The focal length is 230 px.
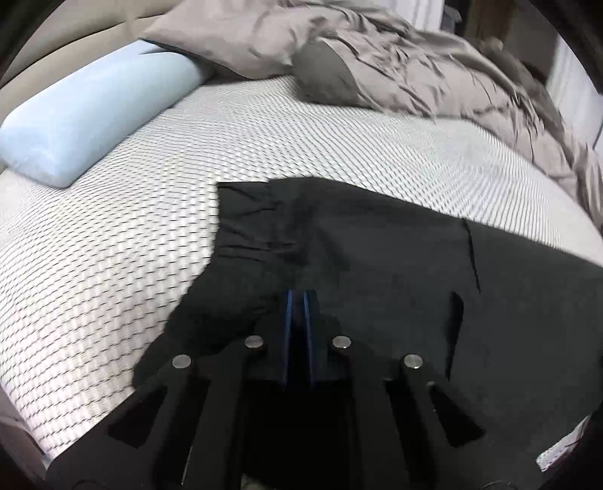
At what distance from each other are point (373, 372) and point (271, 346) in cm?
3.5

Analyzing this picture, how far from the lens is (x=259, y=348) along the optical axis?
7.1cm

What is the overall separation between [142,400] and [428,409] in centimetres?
8.1

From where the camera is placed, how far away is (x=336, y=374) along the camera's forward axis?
0.063 m

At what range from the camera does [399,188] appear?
0.247 metres

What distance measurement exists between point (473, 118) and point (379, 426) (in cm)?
70.7

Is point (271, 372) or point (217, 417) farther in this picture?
point (271, 372)

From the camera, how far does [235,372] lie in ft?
0.199

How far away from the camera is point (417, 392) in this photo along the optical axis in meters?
0.051

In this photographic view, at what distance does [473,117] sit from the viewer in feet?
1.420

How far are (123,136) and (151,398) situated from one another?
0.435 m

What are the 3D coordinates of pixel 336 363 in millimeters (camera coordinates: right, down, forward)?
(13, 40, 68)

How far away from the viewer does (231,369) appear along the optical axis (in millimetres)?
62

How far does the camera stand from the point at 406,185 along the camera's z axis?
25.2 cm

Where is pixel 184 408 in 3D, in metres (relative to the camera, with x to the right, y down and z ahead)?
(-0.031, 0.046, 0.046)
